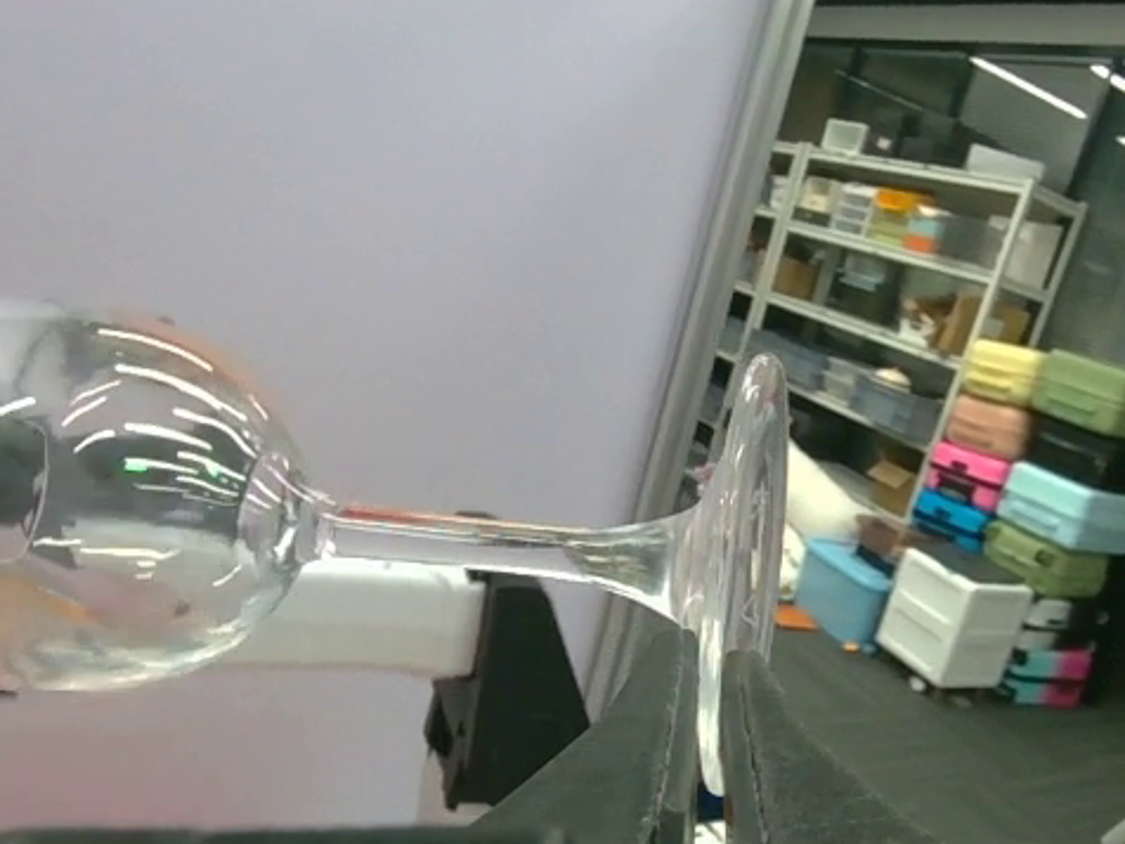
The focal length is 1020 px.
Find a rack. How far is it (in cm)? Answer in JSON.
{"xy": [991, 202], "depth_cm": 436.2}
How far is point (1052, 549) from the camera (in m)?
3.823
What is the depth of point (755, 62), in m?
0.781
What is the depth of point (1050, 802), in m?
3.228
